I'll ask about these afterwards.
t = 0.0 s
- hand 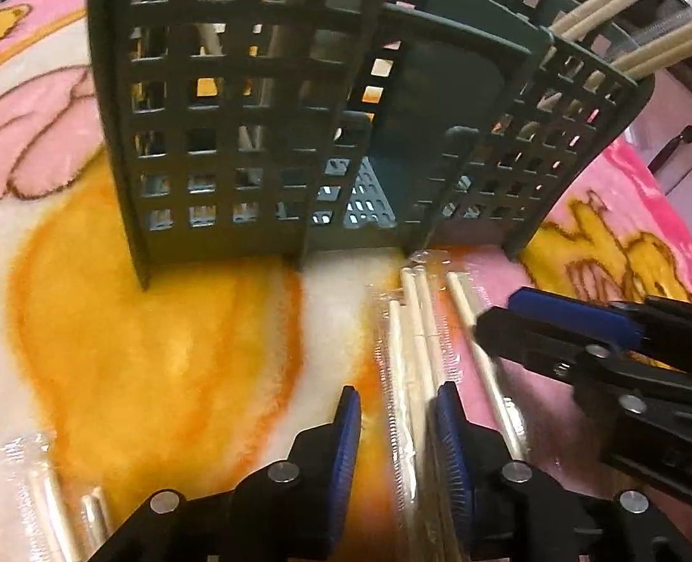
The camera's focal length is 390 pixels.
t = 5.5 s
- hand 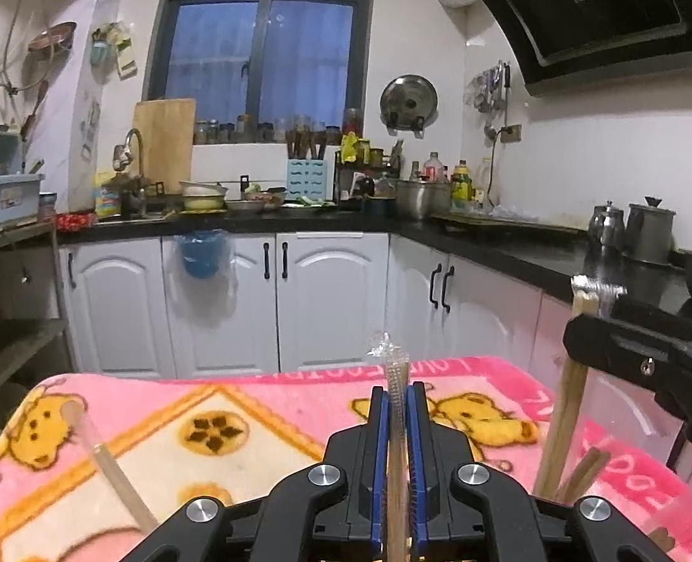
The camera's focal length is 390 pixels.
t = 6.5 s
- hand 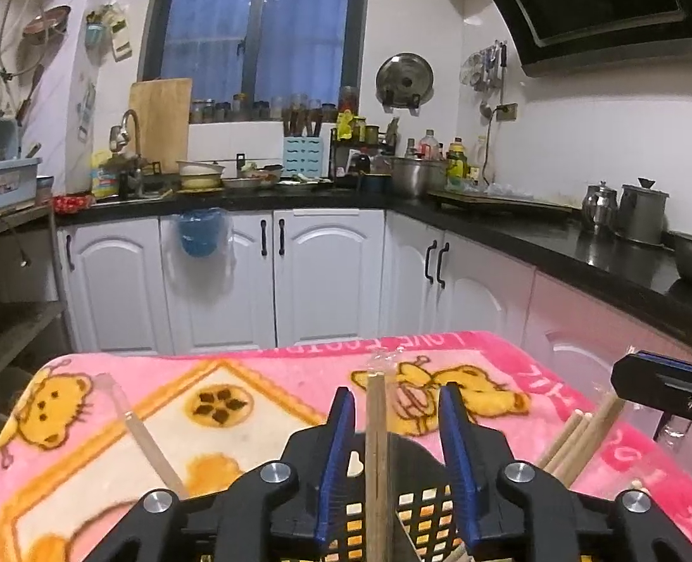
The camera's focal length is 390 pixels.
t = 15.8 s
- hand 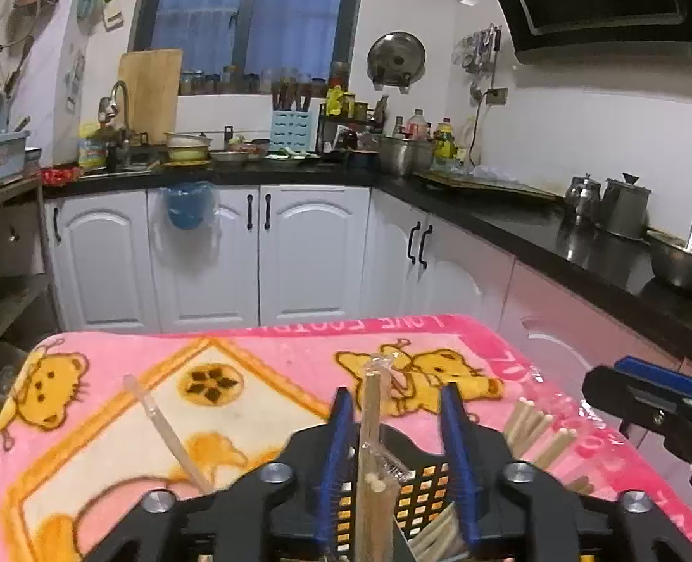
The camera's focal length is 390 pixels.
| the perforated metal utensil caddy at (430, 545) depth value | 22.3 centimetres. |
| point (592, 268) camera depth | 52.2 centimetres. |
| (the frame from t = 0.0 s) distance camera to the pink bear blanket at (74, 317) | 11.4 centimetres. |
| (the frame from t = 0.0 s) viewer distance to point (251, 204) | 12.8 centimetres. |
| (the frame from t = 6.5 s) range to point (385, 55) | 178.4 centimetres. |
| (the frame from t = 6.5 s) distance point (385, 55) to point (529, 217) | 128.5 centimetres. |
